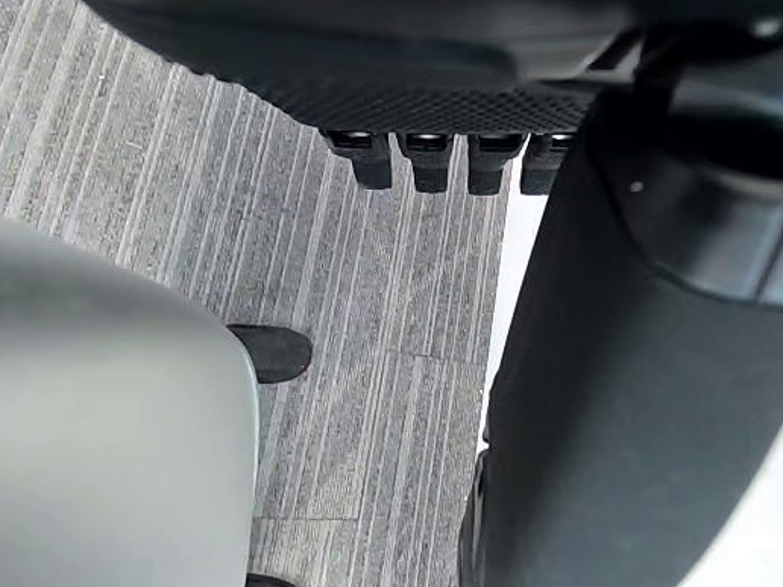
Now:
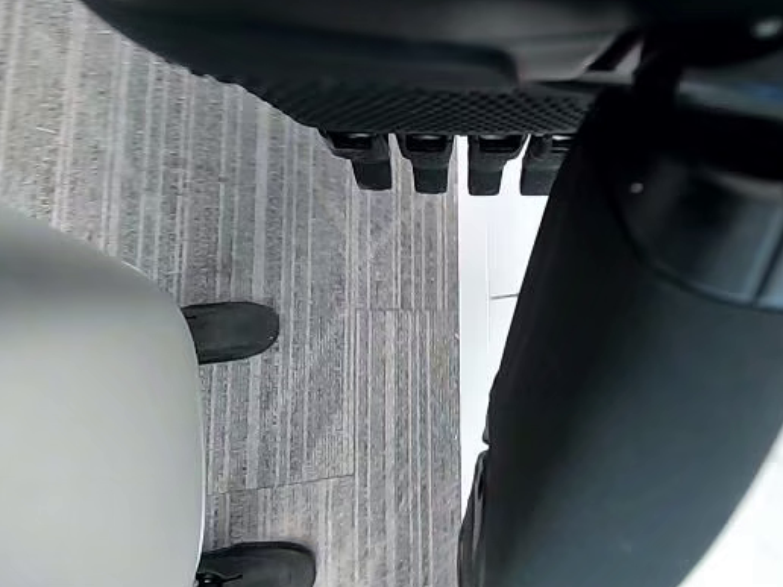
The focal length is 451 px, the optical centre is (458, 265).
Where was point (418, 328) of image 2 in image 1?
[444, 378]
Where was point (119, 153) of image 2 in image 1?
[196, 175]
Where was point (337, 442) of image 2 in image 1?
[347, 482]
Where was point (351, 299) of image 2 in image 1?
[383, 339]
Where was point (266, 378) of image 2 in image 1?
[290, 406]
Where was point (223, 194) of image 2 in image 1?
[283, 224]
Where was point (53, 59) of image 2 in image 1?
[153, 84]
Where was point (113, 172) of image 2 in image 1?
[187, 190]
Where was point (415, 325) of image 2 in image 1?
[441, 374]
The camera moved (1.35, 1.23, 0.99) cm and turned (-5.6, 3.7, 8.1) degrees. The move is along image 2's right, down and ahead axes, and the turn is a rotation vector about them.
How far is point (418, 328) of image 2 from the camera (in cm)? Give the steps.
Match in image 1: (444, 378)
Lens distortion: small
With the camera's turn undone = (444, 378) rotated by (5.6, -3.7, -8.1) degrees = (428, 335)
Shift in x = 428 - 418 = 10 px
Pixels from centre = 428 - 458 = -30 px
Depth = (focal length * move right - pixels from centre * move ahead) / shift = (451 * 1.35 - (-30) * 0.99) / 10 = (608.85 - (-29.7)) / 10 = 638.55 / 10 = 63.9 cm
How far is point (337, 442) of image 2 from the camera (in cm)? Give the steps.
Match in image 1: (347, 482)
Lens distortion: small
With the camera's turn undone = (347, 482) rotated by (5.6, -3.7, -8.1) degrees = (349, 448)
Shift in x = 349 - 337 = 12 px
Pixels from centre = 349 - 458 = -109 px
Depth = (focal length * move right - pixels from centre * move ahead) / shift = (451 * 1.35 - (-109) * 0.99) / 12 = (608.85 - (-107.91)) / 12 = 716.76 / 12 = 59.7 cm
